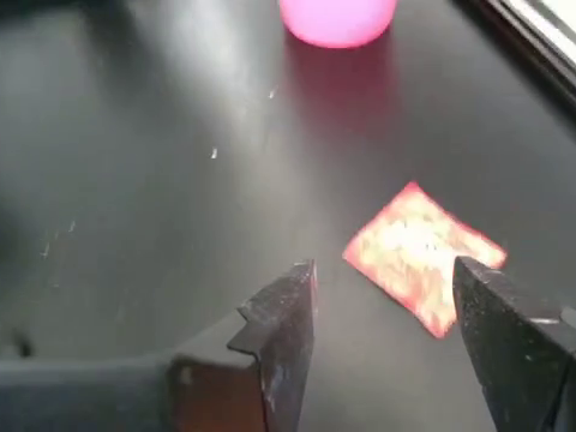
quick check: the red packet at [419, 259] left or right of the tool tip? Right.
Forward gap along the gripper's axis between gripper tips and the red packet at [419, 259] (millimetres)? 143 mm.
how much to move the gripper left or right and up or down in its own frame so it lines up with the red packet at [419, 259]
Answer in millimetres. Right: 39 mm, down: 68 mm.
